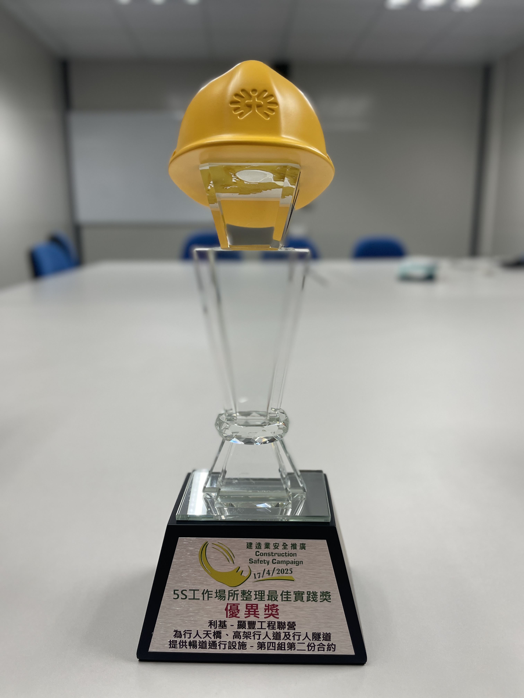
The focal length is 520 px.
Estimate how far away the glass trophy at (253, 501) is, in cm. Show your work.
Edges: (264, 63), (253, 661)
Physical size ≈ 34.7 cm
Apparent size = √((264 − 253)² + (661 − 63)²) = 598 px
Distance from the camera = focal length × physical size / apparent size = 520 × 34.7 / 598 = 30.2 cm
